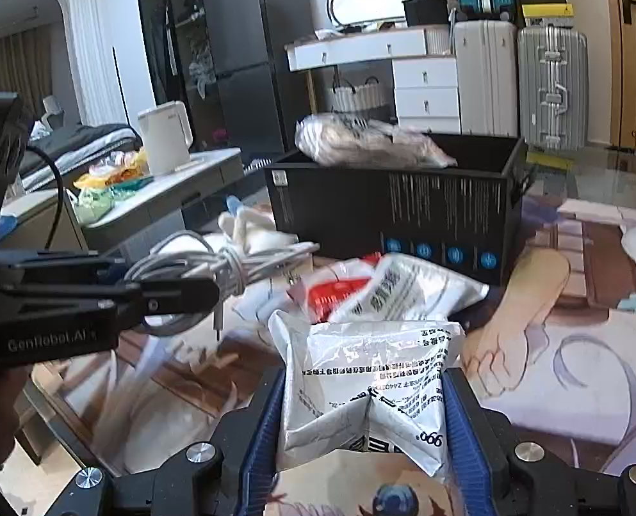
By how much does the camera's distance to the point at (533, 60) exceed its distance to the point at (325, 508)? Roughly is fine. -> 1325 mm.
By how much does the camera's distance to the point at (549, 343) exceed its distance to the white printed packet seen at (371, 389)? Roughly is fine. -> 64 mm.
Which is closer to the camera if you compare the point at (405, 504) and the point at (495, 55)? -> The point at (405, 504).
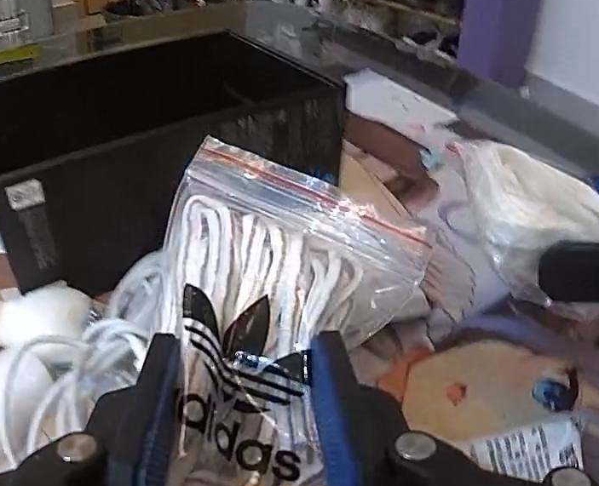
By how much does the camera's distance to the open black box seen at (115, 174) exceed its distance to the point at (244, 341)? Roughly is fine. -> 71 mm.
Which is closer to the camera if you compare the point at (100, 276) and the point at (31, 321)? -> The point at (31, 321).
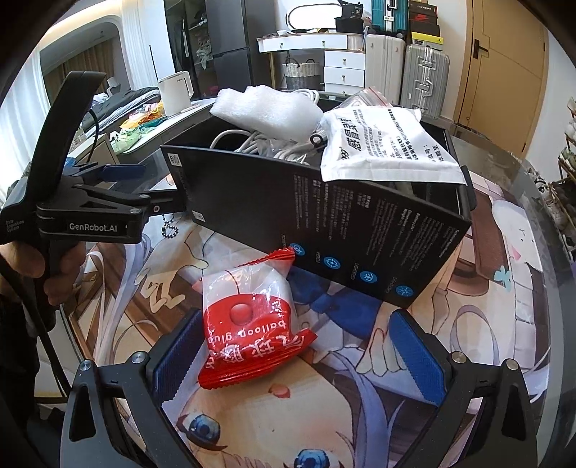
By how much does the camera's distance to the point at (197, 134) exceed its distance to the point at (468, 349)? Roughly is fine. -> 39 mm.
Which is closer to the camera if you compare the point at (453, 295) and the white pouch seen at (389, 148)? -> The white pouch seen at (389, 148).
